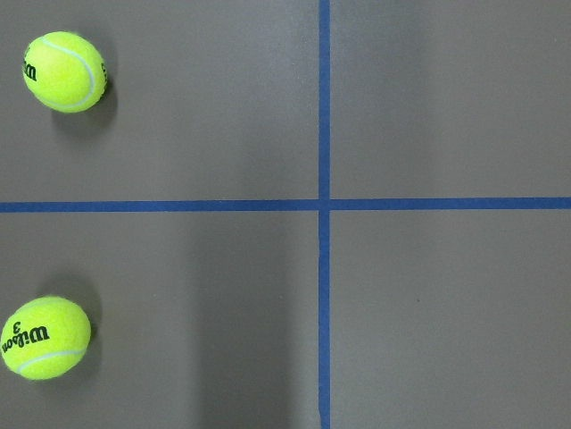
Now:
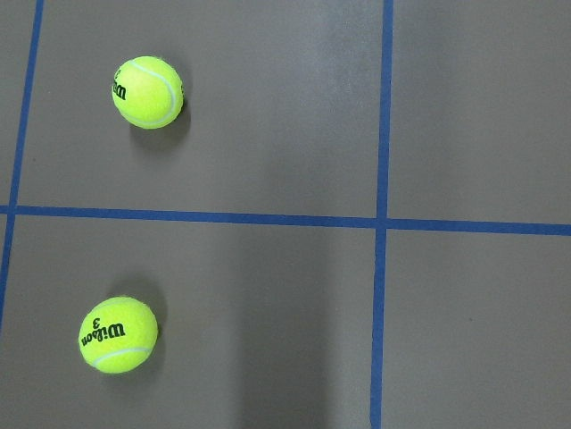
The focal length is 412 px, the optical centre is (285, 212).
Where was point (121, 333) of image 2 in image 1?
[45, 337]
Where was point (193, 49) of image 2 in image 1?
[116, 24]
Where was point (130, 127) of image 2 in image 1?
[51, 111]
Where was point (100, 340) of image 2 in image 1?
[21, 345]
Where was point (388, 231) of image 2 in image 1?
[332, 212]
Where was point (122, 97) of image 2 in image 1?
[33, 78]
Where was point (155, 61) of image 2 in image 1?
[69, 37]
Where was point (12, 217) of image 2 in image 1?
out of view
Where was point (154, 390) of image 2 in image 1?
[93, 393]
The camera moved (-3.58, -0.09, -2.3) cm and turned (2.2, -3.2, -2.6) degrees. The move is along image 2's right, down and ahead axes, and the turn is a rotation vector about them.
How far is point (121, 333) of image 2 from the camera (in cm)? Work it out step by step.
Match in image 1: (45, 337)
Lens distortion: small
Without the rotation = (45, 337) rotated by (-2.2, 3.2, 2.6) degrees = (67, 340)
Shift in x = 67 − 121 = -54 px
Pixels from centre = 67 − 285 = -218 px
Depth = (focal length × move right − pixels from centre × move ahead) ÷ shift = (412 × (-3.58) − (-218) × (-2.3)) ÷ (-54) = (-1474.96 − 501.4) ÷ (-54) = -1976.36 ÷ (-54) = 36.6 cm
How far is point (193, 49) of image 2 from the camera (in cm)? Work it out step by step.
Match in image 1: (116, 24)
Lens distortion: small
Without the rotation = (116, 24) rotated by (-2.2, 3.2, 2.6) degrees = (153, 40)
Shift in x = 153 − 193 = -40 px
Pixels from centre = 153 − 285 = -132 px
Depth = (focal length × move right − pixels from centre × move ahead) ÷ shift = (412 × (-3.58) − (-132) × (-2.3)) ÷ (-40) = (-1474.96 − 303.6) ÷ (-40) = -1778.56 ÷ (-40) = 44.5 cm
